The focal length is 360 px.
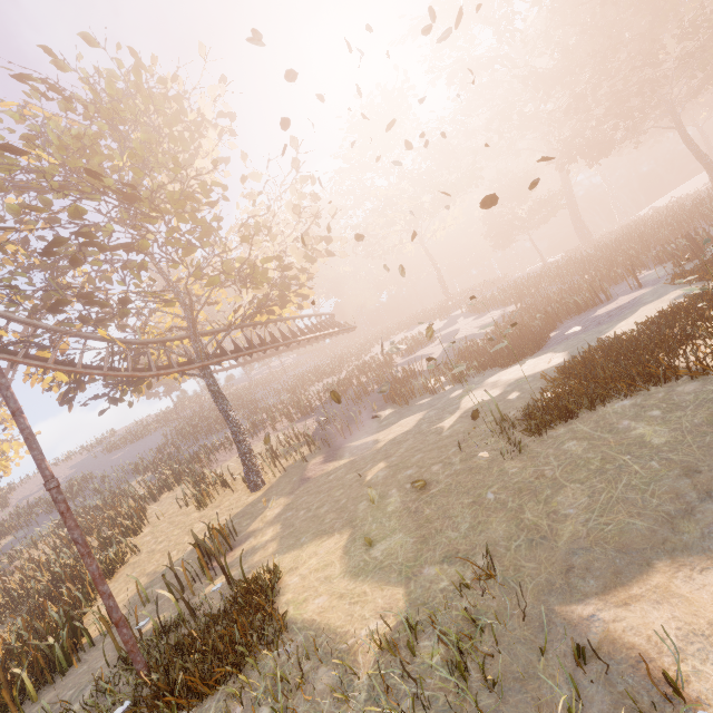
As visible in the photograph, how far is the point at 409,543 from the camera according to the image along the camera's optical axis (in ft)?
20.5

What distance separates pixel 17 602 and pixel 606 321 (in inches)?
1135

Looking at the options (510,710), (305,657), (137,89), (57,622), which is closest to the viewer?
(510,710)

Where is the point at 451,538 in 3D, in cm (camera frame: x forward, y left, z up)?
(578, -154, -295)

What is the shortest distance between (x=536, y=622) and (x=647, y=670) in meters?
1.19

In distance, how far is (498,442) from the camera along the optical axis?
7.93 metres

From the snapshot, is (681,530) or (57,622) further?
(57,622)

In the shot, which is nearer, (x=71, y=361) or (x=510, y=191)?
(x=71, y=361)

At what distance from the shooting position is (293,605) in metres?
6.07

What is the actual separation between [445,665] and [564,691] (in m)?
1.19

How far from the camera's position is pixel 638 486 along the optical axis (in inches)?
185

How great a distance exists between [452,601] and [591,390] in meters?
4.84

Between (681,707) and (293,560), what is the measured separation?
265 inches

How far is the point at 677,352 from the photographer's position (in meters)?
6.96

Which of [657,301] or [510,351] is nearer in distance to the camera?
[657,301]

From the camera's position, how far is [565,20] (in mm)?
33625

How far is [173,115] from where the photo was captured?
15.5 metres

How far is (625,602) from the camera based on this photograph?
11.7 ft

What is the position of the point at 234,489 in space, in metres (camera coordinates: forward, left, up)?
(18.16, 6.21, -6.78)

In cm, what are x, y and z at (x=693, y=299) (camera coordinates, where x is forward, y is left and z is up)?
(948, -897, 153)

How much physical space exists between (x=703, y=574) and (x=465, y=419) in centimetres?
769

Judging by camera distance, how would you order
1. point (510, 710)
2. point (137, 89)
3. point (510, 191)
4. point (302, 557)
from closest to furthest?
point (510, 710)
point (302, 557)
point (137, 89)
point (510, 191)

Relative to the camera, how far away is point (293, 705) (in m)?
3.98
